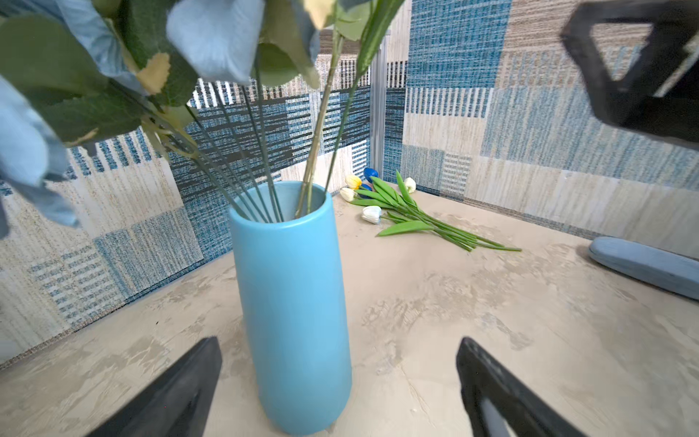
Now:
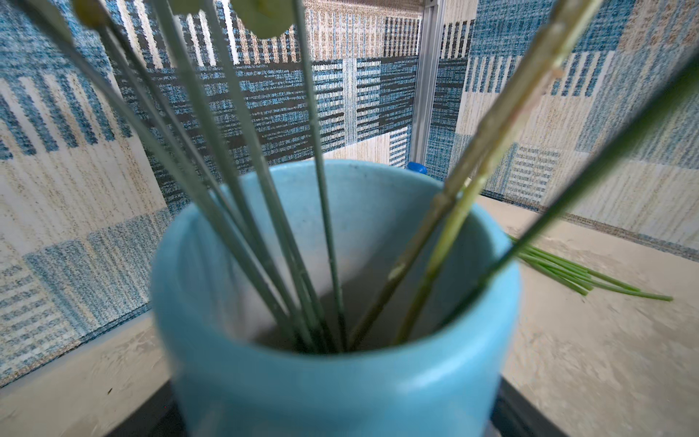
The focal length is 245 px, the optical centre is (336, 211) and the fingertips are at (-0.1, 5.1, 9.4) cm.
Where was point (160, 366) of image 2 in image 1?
[188, 308]
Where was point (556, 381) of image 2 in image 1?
[436, 296]
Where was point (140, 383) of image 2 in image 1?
[177, 317]
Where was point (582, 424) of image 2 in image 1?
[444, 314]
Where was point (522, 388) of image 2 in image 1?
[415, 301]
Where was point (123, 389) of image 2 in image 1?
[166, 321]
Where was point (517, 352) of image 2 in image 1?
[418, 284]
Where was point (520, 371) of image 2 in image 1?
[417, 293]
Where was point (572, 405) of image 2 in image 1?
[441, 306]
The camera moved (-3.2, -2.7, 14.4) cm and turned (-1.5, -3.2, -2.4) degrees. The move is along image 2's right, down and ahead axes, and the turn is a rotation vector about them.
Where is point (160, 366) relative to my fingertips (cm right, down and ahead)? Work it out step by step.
In image 1: (188, 308)
Lens distortion: small
With the camera's turn undone = (188, 308) rotated by (1.5, 3.2, 2.4) degrees = (204, 292)
Parallax in y = 292 − 366 = -74 px
Pixels from centre = 292 − 211 = 81 px
Depth = (focal length × move down − pixels from centre × move ahead) / parallax = (245 × (-2.7) − 81 × 14.4) / (-74) = (-661.5 − 1166.4) / (-74) = -1827.9 / (-74) = 24.7 cm
Right of the camera ≈ -17.7 cm
Down from the camera ≈ 14.7 cm
From the fingertips = (right, down, depth) − fingertips = (-17.7, 14.7, 24.7) − (-0.1, 5.1, 9.4) = (-17.6, 9.6, 15.3) cm
Would the fingertips close on that exact spot? no
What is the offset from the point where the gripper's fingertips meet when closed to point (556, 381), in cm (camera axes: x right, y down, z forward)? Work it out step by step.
In image 1: (436, 296)
Lens distortion: small
With the camera's turn undone = (436, 296) rotated by (1.5, 3.2, 2.4) degrees = (448, 295)
Parallax in x = 448 − 556 = -108 px
Pixels from centre = 448 − 336 = 112 px
Depth = (focal length × move right − pixels from centre × move ahead) / parallax = (245 × (-3.2) − 112 × 14.4) / (-108) = (-784 − 1612.8) / (-108) = -2396.8 / (-108) = 22.2 cm
Right of the camera ≈ 20.0 cm
Down from the camera ≈ 14.4 cm
From the fingertips = (right, down, depth) − fingertips = (20.0, 14.4, 22.2) − (-0.1, 5.1, 9.4) = (20.1, 9.3, 12.8) cm
Would the fingertips close on that exact spot? no
